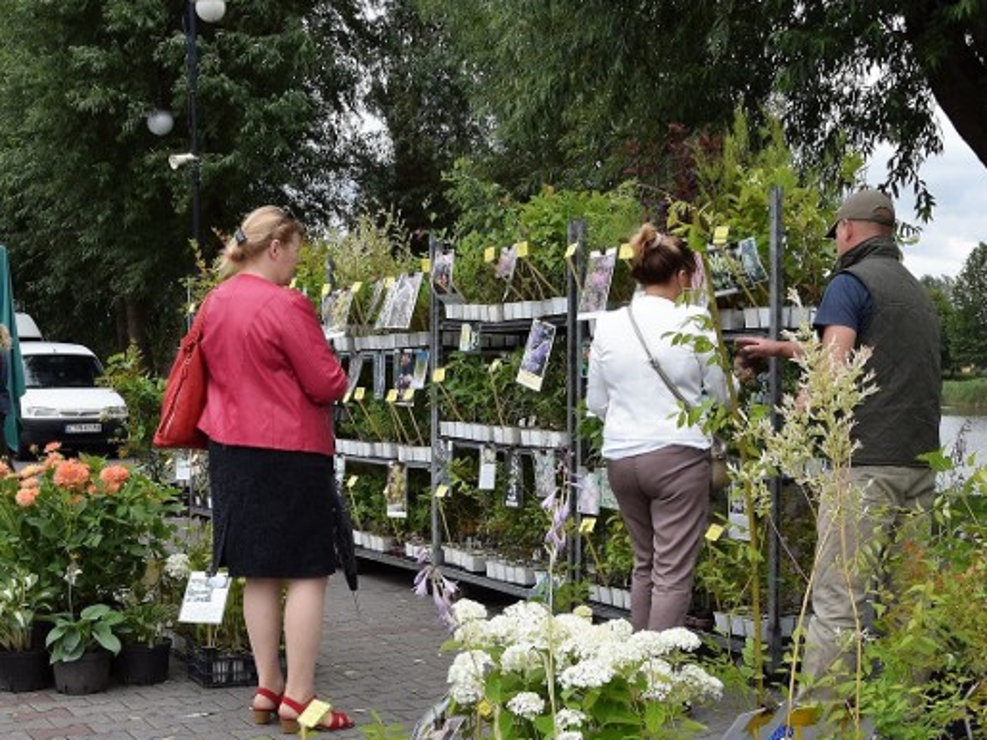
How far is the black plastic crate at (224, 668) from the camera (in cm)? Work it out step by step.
Opposite edges: (185, 663), (255, 672)
Physical span ≈ 33.4 cm
Apparent span = sqrt((255 - 185)^2 + (672 - 663)^2) = 71 px
Focal length ≈ 1400 px
Distance from the camera = focal length * physical span / apparent span = 1400 * 33.4 / 71 = 658.6 cm
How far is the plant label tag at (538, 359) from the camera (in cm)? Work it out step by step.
Opposite edges: (545, 321), (527, 389)
Physical span ≈ 36.3 cm
Apparent span = sqrt((545 - 527)^2 + (389 - 321)^2) = 70 px
Distance from the camera = focal length * physical span / apparent span = 1400 * 36.3 / 70 = 726.0 cm
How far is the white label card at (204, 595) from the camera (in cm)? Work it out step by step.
Opposite edges: (208, 572), (199, 625)
Physical span ≈ 23.8 cm
Apparent span = sqrt((208 - 199)^2 + (625 - 572)^2) = 54 px
Distance from the camera = focal length * physical span / apparent span = 1400 * 23.8 / 54 = 617.0 cm
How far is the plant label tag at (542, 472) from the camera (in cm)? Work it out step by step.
Opposite edges: (541, 450), (545, 499)
Physical span ≈ 26.9 cm
Apparent span = sqrt((545 - 541)^2 + (499 - 450)^2) = 49 px
Distance from the camera = focal length * physical span / apparent span = 1400 * 26.9 / 49 = 768.6 cm
